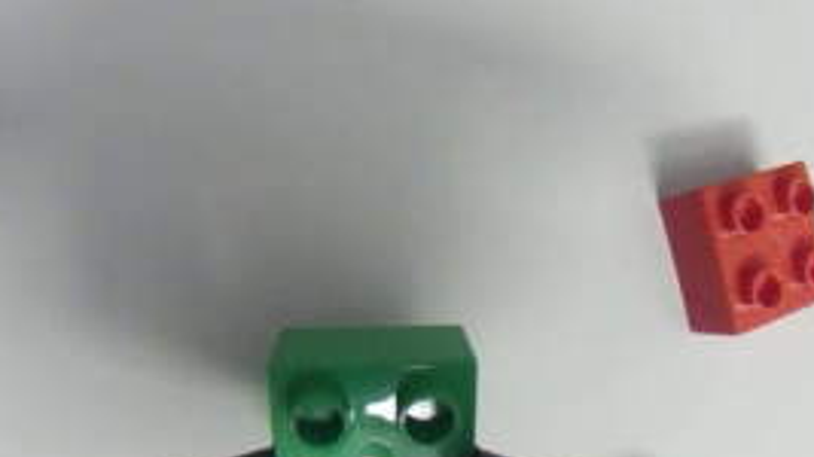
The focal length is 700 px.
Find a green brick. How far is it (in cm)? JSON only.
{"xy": [373, 385], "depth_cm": 10.6}
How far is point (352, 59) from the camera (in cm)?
14.0
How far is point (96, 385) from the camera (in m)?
0.13
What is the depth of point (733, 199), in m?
0.13
